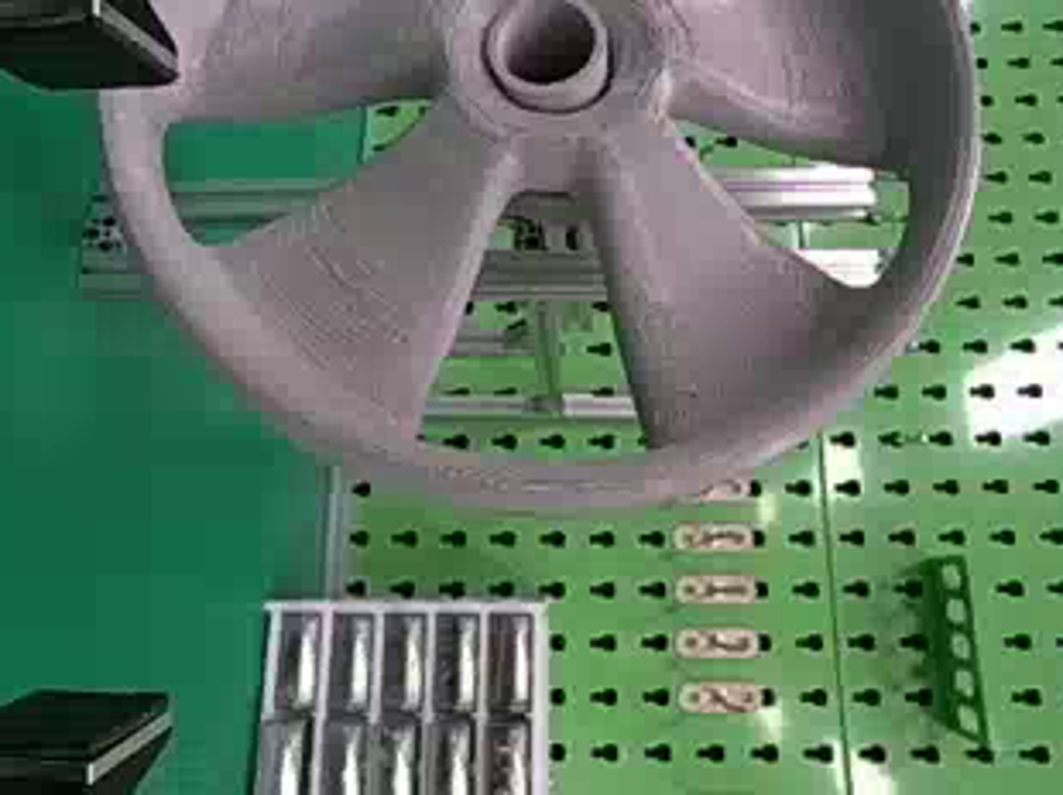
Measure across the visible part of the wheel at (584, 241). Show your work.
True span ≈ 25.2 cm
Edges: (135, 241), (958, 241)
Span in pixels = 958 - 135 = 823 px
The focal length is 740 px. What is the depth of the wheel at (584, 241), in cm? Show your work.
Distance from the camera = focal length · true span / span in pixels = 740 · 25.2 / 823 = 22.7 cm
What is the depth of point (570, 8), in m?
0.23
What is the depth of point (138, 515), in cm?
43.1
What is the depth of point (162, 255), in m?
0.22
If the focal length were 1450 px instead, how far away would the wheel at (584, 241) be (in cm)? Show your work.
Distance from the camera = focal length · true span / span in pixels = 1450 · 25.2 / 823 = 44.4 cm
